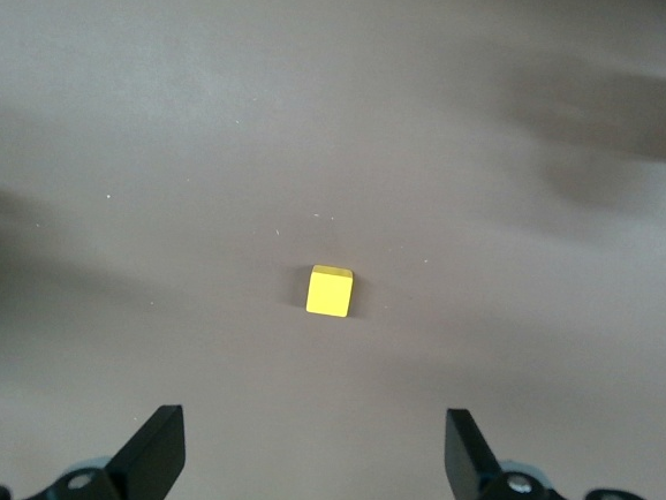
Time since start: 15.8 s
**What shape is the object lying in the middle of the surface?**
A small cube

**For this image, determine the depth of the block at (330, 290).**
~52.9 centimeters.

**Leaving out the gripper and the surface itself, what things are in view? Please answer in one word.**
Block

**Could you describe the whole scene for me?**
The camera looks down on a plain greyish surface with a few tiny pale specks and some soft shadows. A single bright yellow block sits near the centre, and two black gripper fingers reach in from the bottom corners.

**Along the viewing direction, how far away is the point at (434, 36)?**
~52.4 centimeters.

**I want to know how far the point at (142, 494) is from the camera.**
~12.3 centimeters.

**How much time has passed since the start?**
15.8 seconds have passed since the start.

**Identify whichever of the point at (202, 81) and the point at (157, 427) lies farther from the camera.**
The point at (202, 81).

